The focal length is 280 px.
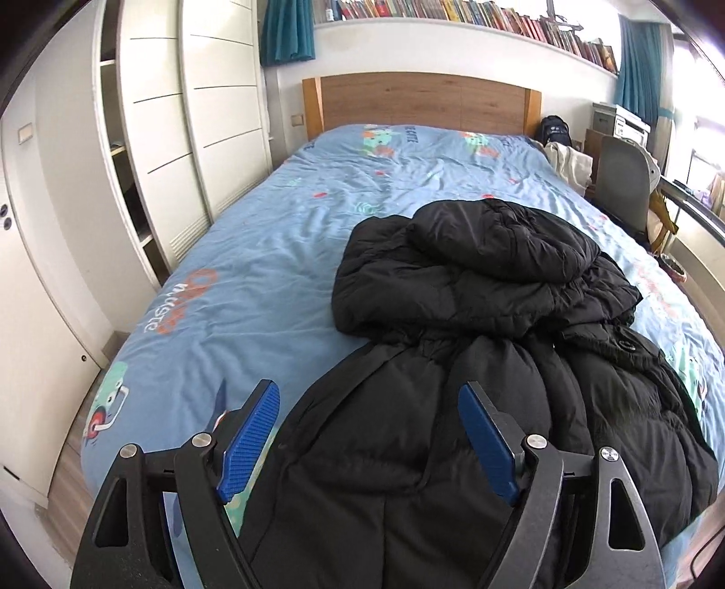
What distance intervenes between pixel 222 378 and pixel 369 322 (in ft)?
0.732

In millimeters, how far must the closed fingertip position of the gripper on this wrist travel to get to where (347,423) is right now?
134

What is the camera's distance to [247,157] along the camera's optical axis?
4.300 feet

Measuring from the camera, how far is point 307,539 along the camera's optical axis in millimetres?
167

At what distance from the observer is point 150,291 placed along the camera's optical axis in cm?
76.4

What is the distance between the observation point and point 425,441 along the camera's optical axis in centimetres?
22.1

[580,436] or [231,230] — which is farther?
[231,230]

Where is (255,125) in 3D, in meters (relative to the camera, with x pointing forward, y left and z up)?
(1.310, 0.678, 1.103)

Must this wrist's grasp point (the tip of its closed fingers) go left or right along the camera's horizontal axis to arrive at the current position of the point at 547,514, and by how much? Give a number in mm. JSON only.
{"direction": "right", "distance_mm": 41}

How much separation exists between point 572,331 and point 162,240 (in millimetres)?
1228

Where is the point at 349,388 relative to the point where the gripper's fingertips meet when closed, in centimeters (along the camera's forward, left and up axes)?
(14.3, 1.8, -4.6)

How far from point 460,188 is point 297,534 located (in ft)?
3.157

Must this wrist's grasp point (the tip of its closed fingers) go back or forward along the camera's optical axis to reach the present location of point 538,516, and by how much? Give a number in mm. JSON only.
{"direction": "back", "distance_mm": 90}

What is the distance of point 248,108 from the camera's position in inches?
46.70

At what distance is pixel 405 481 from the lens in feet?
0.653

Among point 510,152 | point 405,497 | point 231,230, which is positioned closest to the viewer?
point 405,497

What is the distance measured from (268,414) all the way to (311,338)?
0.932 ft

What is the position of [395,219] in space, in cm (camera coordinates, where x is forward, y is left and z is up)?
(48.9, -5.1, 16.3)

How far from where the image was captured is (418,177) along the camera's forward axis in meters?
0.921

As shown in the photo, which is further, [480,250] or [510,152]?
[510,152]

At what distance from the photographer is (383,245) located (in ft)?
1.345

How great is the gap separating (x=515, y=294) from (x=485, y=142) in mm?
1392

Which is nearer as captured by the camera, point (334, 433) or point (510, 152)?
point (334, 433)

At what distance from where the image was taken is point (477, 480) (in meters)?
0.183

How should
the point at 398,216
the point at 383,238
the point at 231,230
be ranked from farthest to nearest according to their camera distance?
1. the point at 231,230
2. the point at 398,216
3. the point at 383,238

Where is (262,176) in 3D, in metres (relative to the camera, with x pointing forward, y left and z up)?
(1.522, 0.664, 0.834)

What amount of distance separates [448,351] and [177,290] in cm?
56.3
